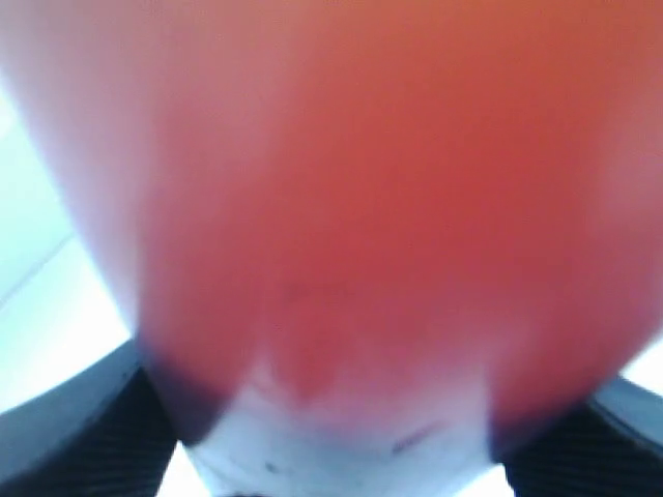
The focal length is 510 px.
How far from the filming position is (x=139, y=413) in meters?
0.087

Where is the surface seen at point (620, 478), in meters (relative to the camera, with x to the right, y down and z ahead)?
(0.041, 0.036, 0.073)

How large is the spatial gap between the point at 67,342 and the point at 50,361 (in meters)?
0.016

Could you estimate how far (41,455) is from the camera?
65 mm

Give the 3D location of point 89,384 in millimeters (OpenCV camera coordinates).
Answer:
(-38, 25, 82)

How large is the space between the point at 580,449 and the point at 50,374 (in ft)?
1.124

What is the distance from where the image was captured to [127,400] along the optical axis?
0.272 feet

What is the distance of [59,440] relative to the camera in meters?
0.068

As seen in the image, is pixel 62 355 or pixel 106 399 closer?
pixel 106 399

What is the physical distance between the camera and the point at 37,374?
1.110 feet

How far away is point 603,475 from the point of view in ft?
0.249

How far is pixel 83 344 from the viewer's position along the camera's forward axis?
0.342m

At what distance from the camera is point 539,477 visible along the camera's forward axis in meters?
0.091

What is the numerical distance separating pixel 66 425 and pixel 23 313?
14.35 inches

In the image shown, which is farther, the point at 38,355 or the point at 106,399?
the point at 38,355
